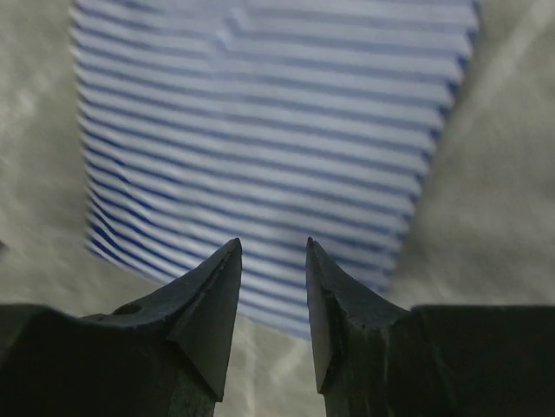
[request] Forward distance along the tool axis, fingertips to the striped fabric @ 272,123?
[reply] about 8.1 cm
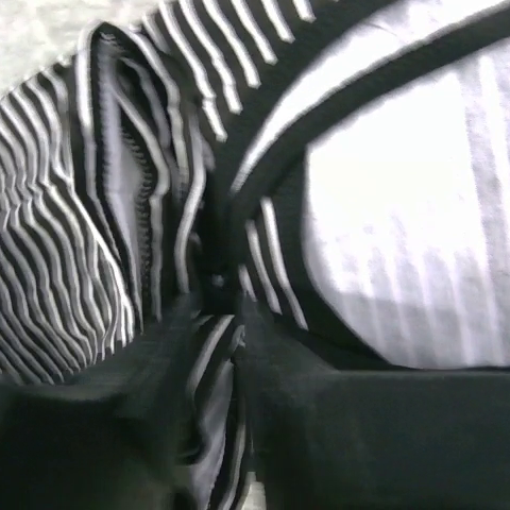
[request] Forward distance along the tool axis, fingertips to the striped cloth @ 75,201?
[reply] about 6.8 cm
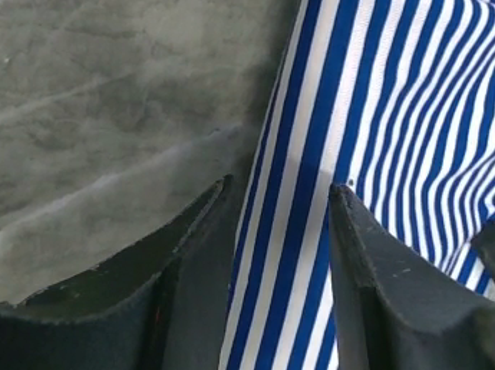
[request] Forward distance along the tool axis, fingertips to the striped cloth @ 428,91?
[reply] about 4.8 cm
